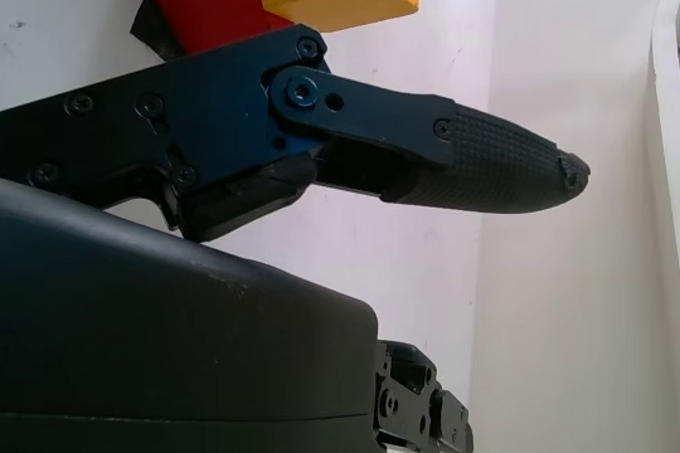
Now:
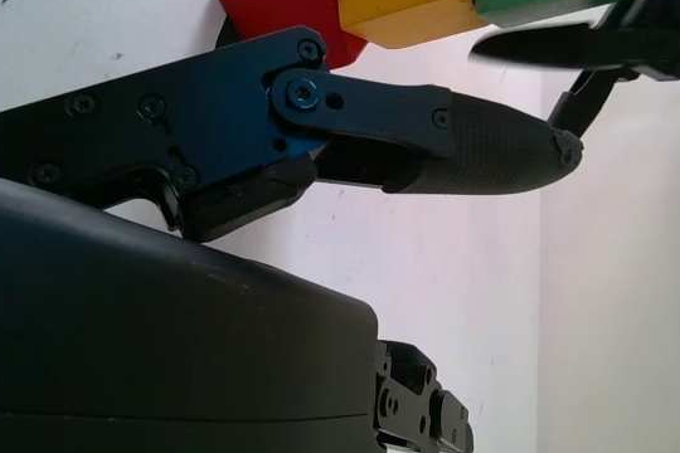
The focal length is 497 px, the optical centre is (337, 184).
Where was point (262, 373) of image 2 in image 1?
on the gripper
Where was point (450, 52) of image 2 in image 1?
[395, 38]
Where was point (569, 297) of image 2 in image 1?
[507, 283]
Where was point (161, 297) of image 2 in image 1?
on the gripper
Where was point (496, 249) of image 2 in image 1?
[436, 236]
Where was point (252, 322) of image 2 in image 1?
on the gripper
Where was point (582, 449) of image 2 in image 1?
[512, 427]
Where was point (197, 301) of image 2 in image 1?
on the gripper
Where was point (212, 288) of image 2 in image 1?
on the gripper
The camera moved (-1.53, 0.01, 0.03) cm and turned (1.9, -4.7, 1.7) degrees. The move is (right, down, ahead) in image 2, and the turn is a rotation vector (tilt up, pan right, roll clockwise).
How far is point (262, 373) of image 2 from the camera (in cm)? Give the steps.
Same point in image 1: it moves with the camera, so can't triangulate
Depth ≈ 7.1 cm
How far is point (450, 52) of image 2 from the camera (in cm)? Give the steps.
Same point in image 1: (395, 38)
Lens distortion: small
With the camera's turn undone = (395, 38) rotated by (-1.9, 4.7, -1.7) degrees = (432, 52)
Parallax in x = 432 − 450 = -18 px
Pixels from centre = 432 − 337 = 95 px
Depth = (focal length × move right − pixels from centre × move ahead) ÷ parallax = (497 × (-1.53) − 95 × 0.03) ÷ (-18) = (-760.41 − 2.85) ÷ (-18) = -763.26 ÷ (-18) = 42.4 cm
